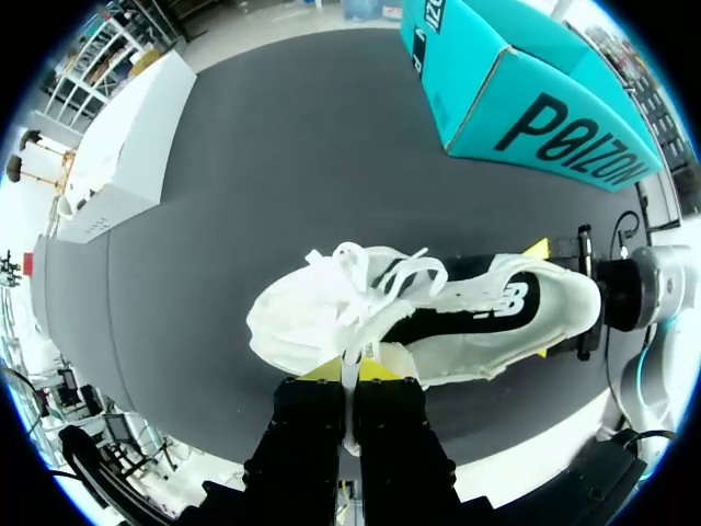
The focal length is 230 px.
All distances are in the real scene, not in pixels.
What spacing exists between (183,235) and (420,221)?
0.931 ft

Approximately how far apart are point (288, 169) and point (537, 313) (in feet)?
0.980

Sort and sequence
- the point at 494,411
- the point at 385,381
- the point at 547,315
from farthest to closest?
the point at 494,411, the point at 547,315, the point at 385,381

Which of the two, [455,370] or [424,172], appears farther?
[424,172]

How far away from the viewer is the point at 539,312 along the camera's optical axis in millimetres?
165

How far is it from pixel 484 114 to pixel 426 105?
0.115 meters

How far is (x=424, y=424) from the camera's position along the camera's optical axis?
64 millimetres

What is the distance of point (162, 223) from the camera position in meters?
0.241

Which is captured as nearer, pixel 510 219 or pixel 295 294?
pixel 295 294

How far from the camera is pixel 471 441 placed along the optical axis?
20.5 cm

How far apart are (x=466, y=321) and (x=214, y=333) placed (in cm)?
26.3

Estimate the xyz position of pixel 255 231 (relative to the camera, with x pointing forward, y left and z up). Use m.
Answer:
(0.230, 0.102, 0.040)

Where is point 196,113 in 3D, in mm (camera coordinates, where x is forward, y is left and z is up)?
(248, 251, 253)

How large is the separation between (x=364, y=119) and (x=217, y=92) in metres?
0.263

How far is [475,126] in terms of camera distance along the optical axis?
0.524 ft

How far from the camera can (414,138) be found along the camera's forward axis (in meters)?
0.225

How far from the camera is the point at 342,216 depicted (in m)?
0.226

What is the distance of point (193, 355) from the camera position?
0.230 m

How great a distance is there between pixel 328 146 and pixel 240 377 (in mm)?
281

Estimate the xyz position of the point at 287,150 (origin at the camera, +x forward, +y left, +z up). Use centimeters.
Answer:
(23.3, 7.3, 13.5)

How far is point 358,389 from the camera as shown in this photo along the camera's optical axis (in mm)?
83

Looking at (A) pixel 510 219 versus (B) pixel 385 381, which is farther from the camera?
(A) pixel 510 219

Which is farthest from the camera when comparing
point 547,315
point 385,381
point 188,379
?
point 188,379
